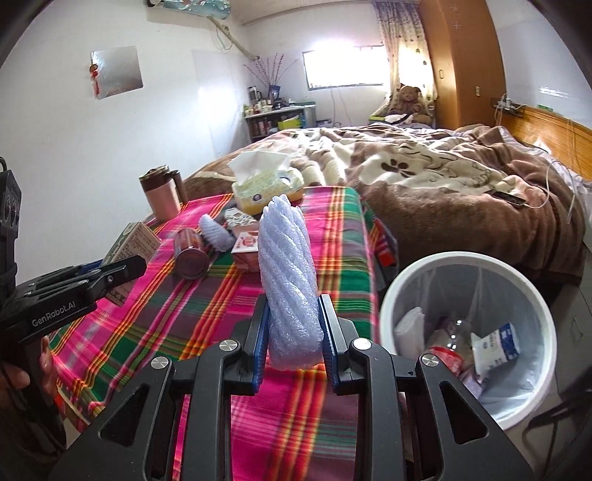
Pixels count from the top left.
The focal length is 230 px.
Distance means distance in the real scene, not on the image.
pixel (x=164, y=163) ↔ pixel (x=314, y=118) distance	180 centimeters.
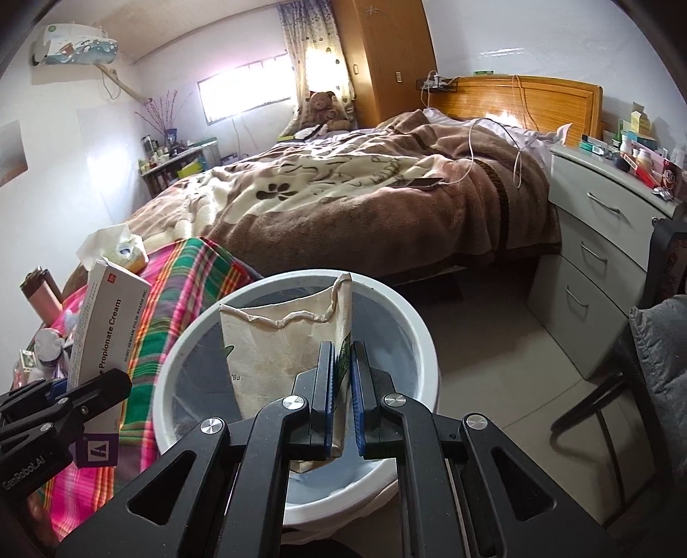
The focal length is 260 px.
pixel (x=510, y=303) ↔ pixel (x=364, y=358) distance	94 centimeters.
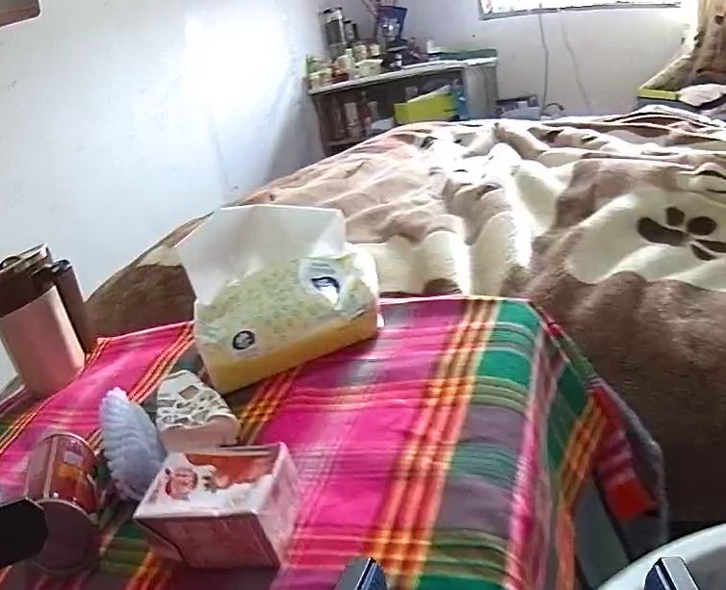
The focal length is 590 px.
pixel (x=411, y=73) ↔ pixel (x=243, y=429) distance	225 centimeters.
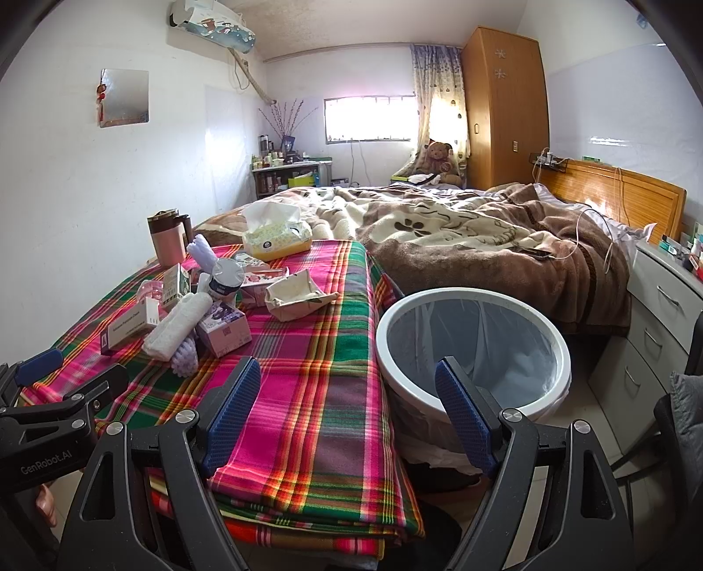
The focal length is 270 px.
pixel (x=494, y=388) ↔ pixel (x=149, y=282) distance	57 centimeters.
